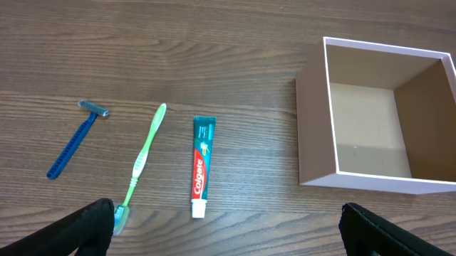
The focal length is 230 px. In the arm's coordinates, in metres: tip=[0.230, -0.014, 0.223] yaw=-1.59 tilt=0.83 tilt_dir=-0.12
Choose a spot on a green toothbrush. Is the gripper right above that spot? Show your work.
Green toothbrush: at (122, 210)
Spot straight below the gripper: (207, 215)
Error right in the picture ~ -0.110 m
Error up in the picture ~ 0.005 m
Picture right, in the arm's axes = (cos(yaw), sin(yaw)) = (cos(-1.59), sin(-1.59)) = (-0.019, -1.000)
Picture up, in the arm's axes = (-sin(yaw), cos(yaw)) = (1.000, -0.019)
Move = error right * picture right + error up * picture up = -0.110 * (-0.019, -1.000) + 0.005 * (1.000, -0.019) = (0.007, 0.110) m
Target = tip + move = (0.230, -0.014) + (0.007, 0.110) = (0.237, 0.096) m
Distance to move = sqrt(0.007**2 + 0.110**2) = 0.110 m
Lined up (within 0.02 m)? 0.110 >= 0.02, so no
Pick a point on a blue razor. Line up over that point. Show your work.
Blue razor: at (97, 110)
Spot straight below the gripper: (207, 215)
Error right in the picture ~ -0.167 m
Error up in the picture ~ 0.141 m
Picture right, in the arm's axes = (cos(yaw), sin(yaw)) = (cos(-1.59), sin(-1.59)) = (-0.019, -1.000)
Picture up, in the arm's axes = (-sin(yaw), cos(yaw)) = (1.000, -0.019)
Move = error right * picture right + error up * picture up = -0.167 * (-0.019, -1.000) + 0.141 * (1.000, -0.019) = (0.144, 0.164) m
Target = tip + move = (0.230, -0.014) + (0.144, 0.164) = (0.374, 0.150) m
Distance to move = sqrt(0.144**2 + 0.164**2) = 0.218 m
Lined up before the move (within 0.02 m)? 0.218 >= 0.02, so no
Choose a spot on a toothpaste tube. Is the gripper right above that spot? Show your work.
Toothpaste tube: at (203, 123)
Spot straight below the gripper: (207, 215)
Error right in the picture ~ -0.012 m
Error up in the picture ~ 0.130 m
Picture right, in the arm's axes = (cos(yaw), sin(yaw)) = (cos(-1.59), sin(-1.59)) = (-0.019, -1.000)
Picture up, in the arm's axes = (-sin(yaw), cos(yaw)) = (1.000, -0.019)
Move = error right * picture right + error up * picture up = -0.012 * (-0.019, -1.000) + 0.130 * (1.000, -0.019) = (0.130, 0.010) m
Target = tip + move = (0.230, -0.014) + (0.130, 0.010) = (0.360, -0.004) m
Distance to move = sqrt(0.130**2 + 0.010**2) = 0.130 m
Lined up (within 0.02 m)? 0.130 >= 0.02, so no
